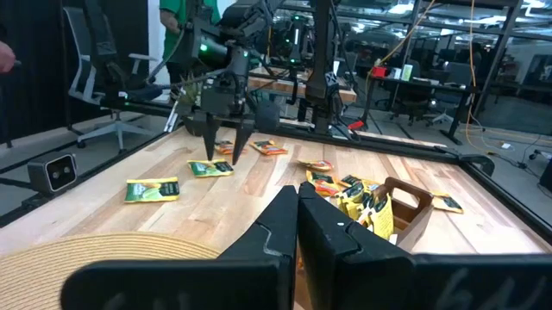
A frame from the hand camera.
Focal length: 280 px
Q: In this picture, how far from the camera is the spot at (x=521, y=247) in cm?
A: 41 cm
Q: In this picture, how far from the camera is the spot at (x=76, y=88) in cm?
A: 223 cm
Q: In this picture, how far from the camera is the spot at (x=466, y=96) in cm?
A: 378 cm
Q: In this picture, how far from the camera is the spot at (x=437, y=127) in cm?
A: 419 cm
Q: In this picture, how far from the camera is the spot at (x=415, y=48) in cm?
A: 385 cm
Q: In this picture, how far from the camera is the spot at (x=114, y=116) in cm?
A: 305 cm
